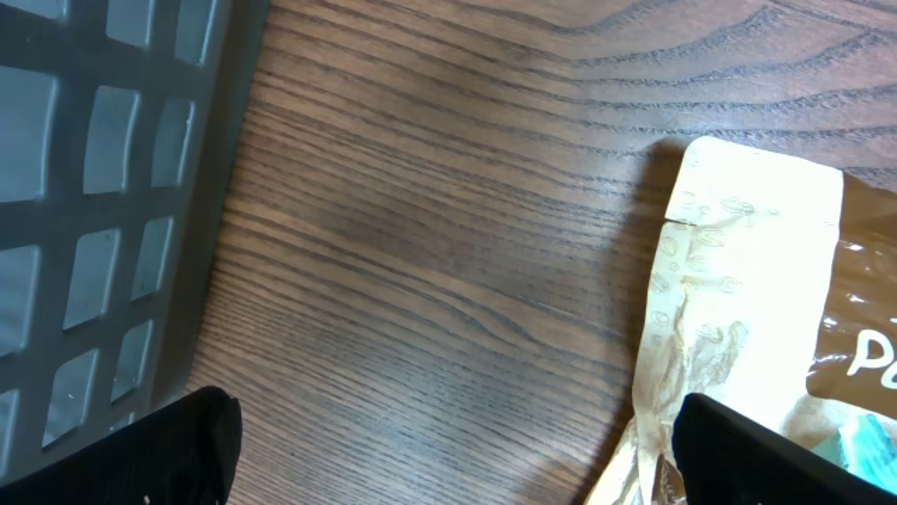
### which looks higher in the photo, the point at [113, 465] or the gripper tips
the gripper tips

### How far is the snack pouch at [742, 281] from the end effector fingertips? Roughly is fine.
0.09 meters

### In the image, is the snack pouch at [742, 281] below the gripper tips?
no

